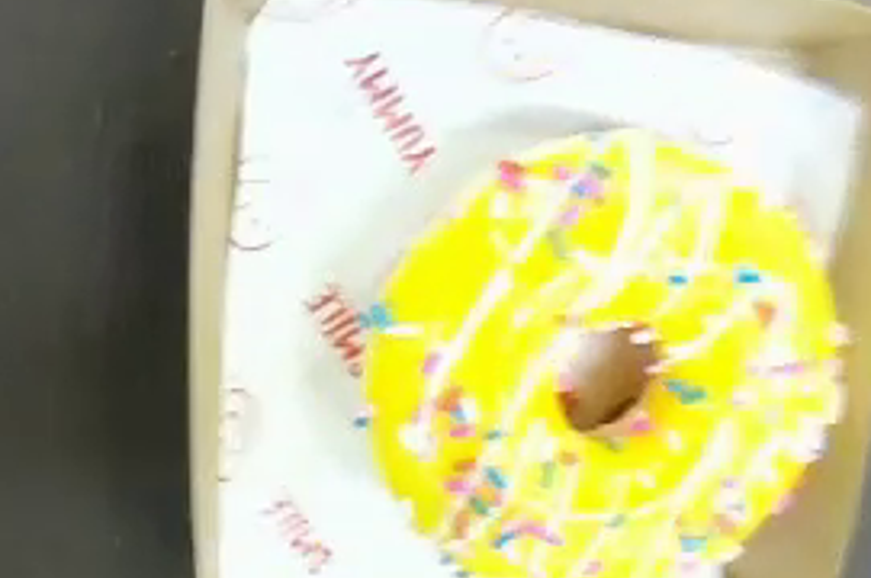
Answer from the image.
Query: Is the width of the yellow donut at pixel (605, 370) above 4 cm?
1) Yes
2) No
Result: 1) Yes
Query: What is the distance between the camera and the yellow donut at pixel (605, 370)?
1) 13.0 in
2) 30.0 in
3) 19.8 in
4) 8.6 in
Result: 4) 8.6 in
